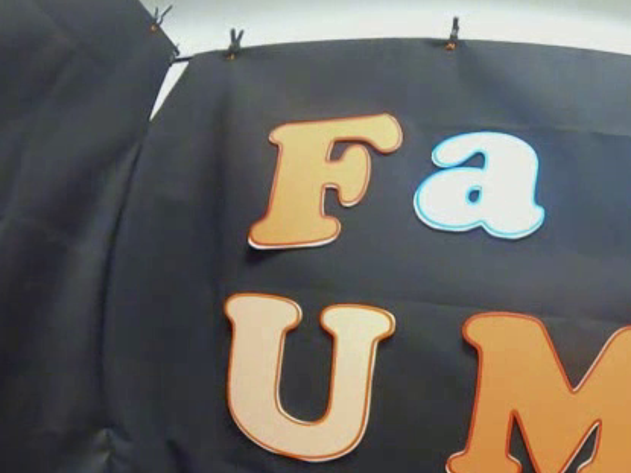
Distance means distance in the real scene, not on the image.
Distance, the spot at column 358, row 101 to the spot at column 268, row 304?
51.3 centimetres

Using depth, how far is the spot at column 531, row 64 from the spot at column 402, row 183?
42.3 centimetres

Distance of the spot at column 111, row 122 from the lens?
100.4 centimetres

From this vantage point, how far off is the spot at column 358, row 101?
101.4 centimetres

